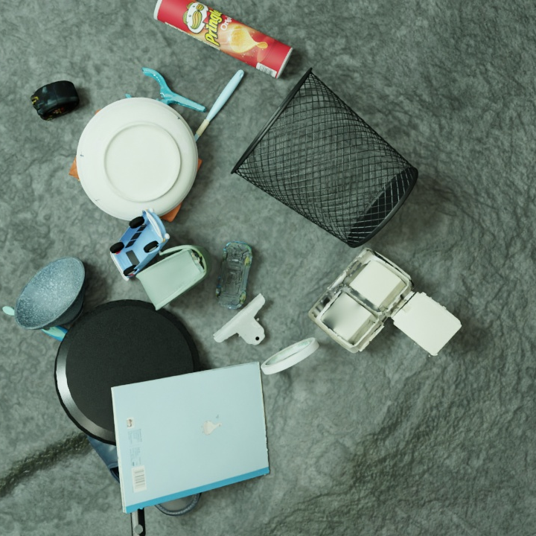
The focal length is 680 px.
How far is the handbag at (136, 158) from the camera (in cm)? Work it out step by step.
Edge pixels: (72, 163), (202, 162)
Actual size ≈ 19.9 cm
Size in the image = √((202 - 72)² + (163 - 162)²) = 130 px
Distance = focal length · actual size / size in the image = 680 · 19.9 / 130 = 104.1 cm
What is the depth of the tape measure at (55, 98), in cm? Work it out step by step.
Edge pixels: (34, 107), (76, 90)
Actual size ≈ 7.2 cm
Size in the image = √((76 - 34)² + (107 - 90)²) = 45 px
Distance = focal length · actual size / size in the image = 680 · 7.2 / 45 = 108.8 cm
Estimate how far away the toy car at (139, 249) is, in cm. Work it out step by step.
Edge pixels: (115, 266), (161, 220)
Actual size ≈ 9.8 cm
Size in the image = √((161 - 115)² + (266 - 220)²) = 65 px
Distance = focal length · actual size / size in the image = 680 · 9.8 / 65 = 102.5 cm
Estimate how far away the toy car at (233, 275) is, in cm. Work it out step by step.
Edge pixels: (239, 241), (228, 309)
Actual size ≈ 10.7 cm
Size in the image = √((239 - 228)² + (309 - 241)²) = 69 px
Distance = focal length · actual size / size in the image = 680 · 10.7 / 69 = 105.4 cm
